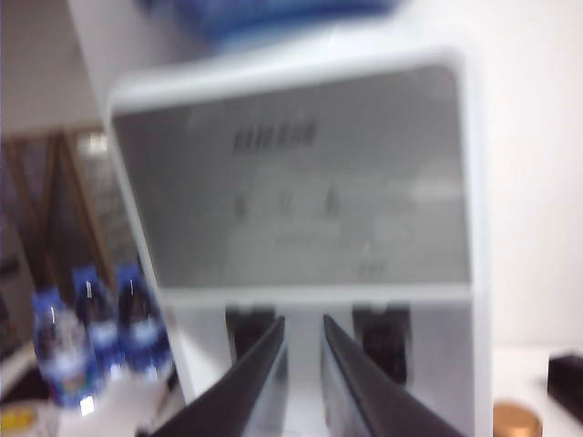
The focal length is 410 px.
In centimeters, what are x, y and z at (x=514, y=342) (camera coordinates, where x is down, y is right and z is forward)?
(17.1, 29.6, 56.6)

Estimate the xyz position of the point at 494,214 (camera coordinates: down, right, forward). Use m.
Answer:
(-0.004, 0.252, 0.532)

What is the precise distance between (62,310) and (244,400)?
56.5 cm

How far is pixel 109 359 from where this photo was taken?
590mm

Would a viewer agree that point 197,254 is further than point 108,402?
No

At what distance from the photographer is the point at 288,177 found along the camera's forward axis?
0.267 m

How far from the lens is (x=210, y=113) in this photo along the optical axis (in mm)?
264

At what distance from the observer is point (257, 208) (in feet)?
0.917

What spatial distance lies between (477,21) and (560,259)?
1.029 ft

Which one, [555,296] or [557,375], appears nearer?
[557,375]

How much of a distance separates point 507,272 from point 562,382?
0.517ft

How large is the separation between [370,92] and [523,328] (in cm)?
48.2

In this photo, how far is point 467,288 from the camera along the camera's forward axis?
26.9 centimetres

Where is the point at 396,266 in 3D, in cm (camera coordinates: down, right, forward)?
(3.2, 6.6, 27.4)

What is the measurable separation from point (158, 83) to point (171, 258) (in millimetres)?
123

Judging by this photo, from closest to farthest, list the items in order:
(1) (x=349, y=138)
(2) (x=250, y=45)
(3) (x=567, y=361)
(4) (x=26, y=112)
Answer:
1. (1) (x=349, y=138)
2. (2) (x=250, y=45)
3. (3) (x=567, y=361)
4. (4) (x=26, y=112)

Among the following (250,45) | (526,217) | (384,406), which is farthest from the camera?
(526,217)

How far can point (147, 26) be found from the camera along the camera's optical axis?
1.703 feet

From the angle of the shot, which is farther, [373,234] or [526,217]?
[526,217]

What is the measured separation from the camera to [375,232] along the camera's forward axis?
0.268 m

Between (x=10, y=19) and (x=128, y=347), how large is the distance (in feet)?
6.663

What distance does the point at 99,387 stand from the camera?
57.3 cm

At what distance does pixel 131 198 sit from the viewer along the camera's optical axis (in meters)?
0.297
